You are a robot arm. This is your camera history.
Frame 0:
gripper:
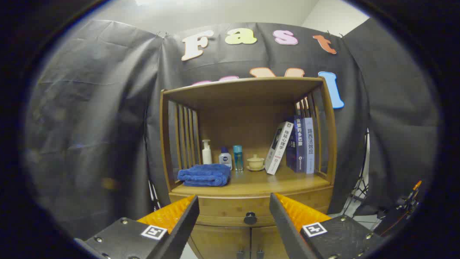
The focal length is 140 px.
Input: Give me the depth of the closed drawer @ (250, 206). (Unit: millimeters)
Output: 350 mm.
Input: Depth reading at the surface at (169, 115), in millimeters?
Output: 835 mm.
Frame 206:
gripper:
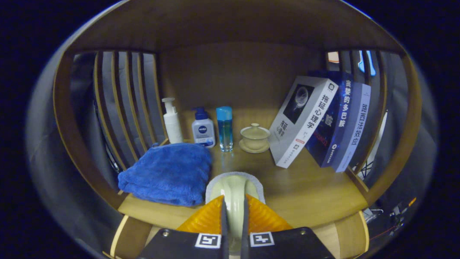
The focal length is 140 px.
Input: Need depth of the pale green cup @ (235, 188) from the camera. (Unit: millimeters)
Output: 129 mm.
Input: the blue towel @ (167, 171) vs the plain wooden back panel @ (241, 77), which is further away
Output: The plain wooden back panel.
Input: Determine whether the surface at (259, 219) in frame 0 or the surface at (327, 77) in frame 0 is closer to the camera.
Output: The surface at (259, 219) in frame 0.
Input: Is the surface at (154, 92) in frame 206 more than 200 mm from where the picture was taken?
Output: Yep.
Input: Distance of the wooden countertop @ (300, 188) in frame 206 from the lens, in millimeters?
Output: 238 mm.
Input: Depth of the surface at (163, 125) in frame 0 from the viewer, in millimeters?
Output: 432 mm.
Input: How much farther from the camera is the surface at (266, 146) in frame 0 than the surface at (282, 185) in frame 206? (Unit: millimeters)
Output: 463 mm.
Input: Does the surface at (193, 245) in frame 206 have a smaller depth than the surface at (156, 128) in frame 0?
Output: Yep.
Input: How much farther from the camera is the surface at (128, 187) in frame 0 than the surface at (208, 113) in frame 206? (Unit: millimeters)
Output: 169 mm.
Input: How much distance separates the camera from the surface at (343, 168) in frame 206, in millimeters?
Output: 258 mm.
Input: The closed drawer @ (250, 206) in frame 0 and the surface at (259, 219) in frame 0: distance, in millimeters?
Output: 64 mm.
